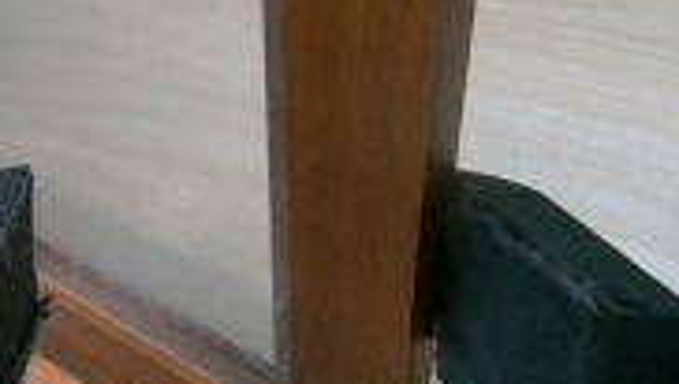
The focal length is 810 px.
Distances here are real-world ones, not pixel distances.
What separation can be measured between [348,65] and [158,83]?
1.19 inches

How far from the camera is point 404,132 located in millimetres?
76

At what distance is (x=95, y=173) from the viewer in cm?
11.9

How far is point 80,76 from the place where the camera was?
10.6 centimetres

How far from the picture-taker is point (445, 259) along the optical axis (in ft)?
0.296

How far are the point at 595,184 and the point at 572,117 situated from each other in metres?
0.020

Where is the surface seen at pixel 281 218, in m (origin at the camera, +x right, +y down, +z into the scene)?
(-0.007, 0.003, 0.094)

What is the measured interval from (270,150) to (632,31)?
16.8 centimetres

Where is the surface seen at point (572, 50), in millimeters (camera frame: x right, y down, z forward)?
(60, -38, 233)

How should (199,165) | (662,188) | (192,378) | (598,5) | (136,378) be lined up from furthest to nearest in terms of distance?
(598,5)
(662,188)
(136,378)
(192,378)
(199,165)

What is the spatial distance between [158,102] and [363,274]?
3.2 cm

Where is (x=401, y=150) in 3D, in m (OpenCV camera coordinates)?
(0.005, -0.004, 0.077)

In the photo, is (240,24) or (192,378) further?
(192,378)

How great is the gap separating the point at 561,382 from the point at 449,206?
0.020 metres

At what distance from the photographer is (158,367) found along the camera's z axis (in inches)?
5.44

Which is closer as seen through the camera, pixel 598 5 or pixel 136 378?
pixel 136 378

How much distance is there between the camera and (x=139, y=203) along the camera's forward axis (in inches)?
4.46

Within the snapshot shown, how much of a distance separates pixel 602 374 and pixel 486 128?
15.9cm

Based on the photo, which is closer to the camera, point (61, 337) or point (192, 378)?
point (192, 378)

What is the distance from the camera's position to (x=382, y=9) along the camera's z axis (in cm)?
7.1

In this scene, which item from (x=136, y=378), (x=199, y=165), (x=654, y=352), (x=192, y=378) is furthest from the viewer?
(x=136, y=378)

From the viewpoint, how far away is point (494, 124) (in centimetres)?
22.8

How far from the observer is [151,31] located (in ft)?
0.302
